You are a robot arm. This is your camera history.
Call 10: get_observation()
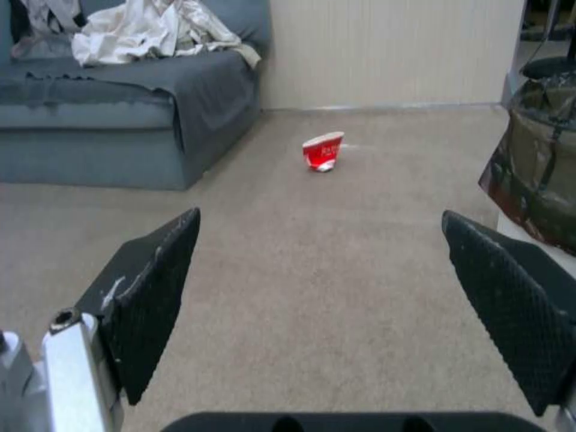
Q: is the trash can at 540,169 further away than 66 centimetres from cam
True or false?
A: false
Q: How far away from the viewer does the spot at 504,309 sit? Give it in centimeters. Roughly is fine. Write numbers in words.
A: nine centimetres
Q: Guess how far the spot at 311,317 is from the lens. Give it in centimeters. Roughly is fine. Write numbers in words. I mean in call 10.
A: fifty-one centimetres
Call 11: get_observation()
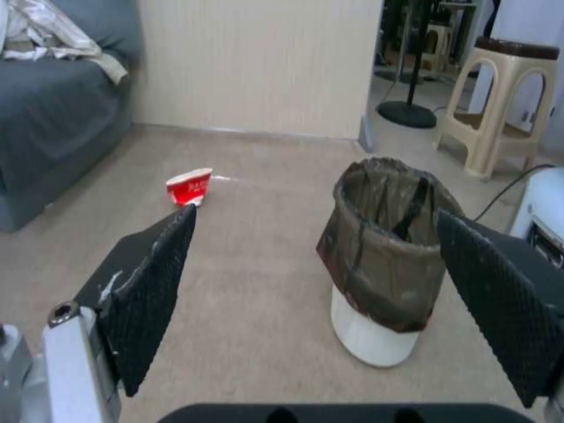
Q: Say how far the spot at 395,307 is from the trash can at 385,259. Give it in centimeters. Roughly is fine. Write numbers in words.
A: eight centimetres
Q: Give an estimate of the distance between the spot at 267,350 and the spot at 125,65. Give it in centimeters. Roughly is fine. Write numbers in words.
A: one hundred eleven centimetres
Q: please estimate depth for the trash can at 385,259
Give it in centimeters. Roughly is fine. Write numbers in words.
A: forty-seven centimetres
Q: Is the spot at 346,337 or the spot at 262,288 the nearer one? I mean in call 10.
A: the spot at 346,337
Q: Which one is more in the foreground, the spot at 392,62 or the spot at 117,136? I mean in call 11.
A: the spot at 117,136
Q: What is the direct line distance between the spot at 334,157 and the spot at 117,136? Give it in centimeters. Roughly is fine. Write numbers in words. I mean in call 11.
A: ninety-six centimetres
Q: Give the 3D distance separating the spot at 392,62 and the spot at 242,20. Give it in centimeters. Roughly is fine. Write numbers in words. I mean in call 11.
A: two hundred fifty-eight centimetres
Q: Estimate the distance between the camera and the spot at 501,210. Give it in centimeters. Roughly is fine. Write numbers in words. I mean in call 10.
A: fifty-five centimetres
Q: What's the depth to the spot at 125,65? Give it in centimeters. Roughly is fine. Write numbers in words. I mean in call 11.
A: one hundred twenty centimetres
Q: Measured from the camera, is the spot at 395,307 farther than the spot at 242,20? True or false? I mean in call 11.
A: false
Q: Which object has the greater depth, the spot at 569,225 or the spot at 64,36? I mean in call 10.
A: the spot at 64,36
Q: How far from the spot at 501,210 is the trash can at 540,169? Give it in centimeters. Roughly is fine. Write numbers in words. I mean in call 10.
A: eleven centimetres
